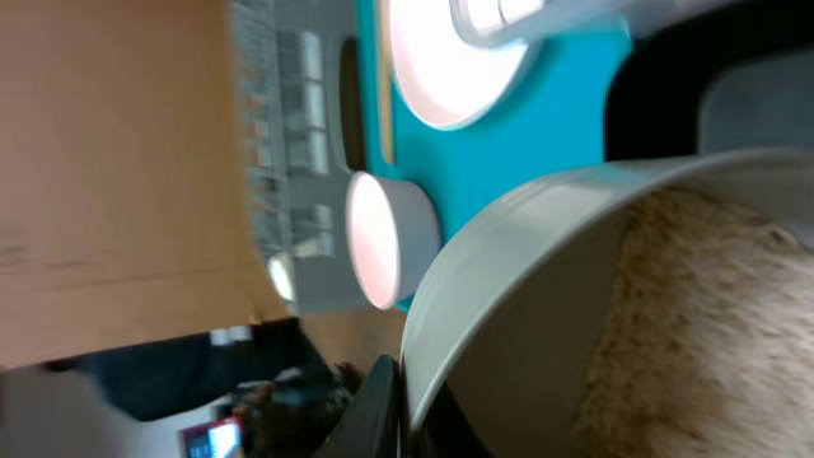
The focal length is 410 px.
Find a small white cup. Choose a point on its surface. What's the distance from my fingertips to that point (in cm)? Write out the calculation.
Where the fingertips would meet: at (402, 378), depth ~ 9.5 cm
Small white cup: at (394, 233), depth ~ 31.7 cm
Ahead = object depth - fingertip depth = 31.7 - 9.5 = 22.2 cm
Right of the fingertips ~ -0.6 cm
Down from the fingertips ~ -3.0 cm
Straight-line distance = sqrt(ahead**2 + right**2 + down**2) = sqrt(22.2**2 + (-0.6)**2 + (-3.0)**2) = 22.4 cm
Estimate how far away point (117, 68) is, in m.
0.851
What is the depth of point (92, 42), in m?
0.829
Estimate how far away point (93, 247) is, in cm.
87.0
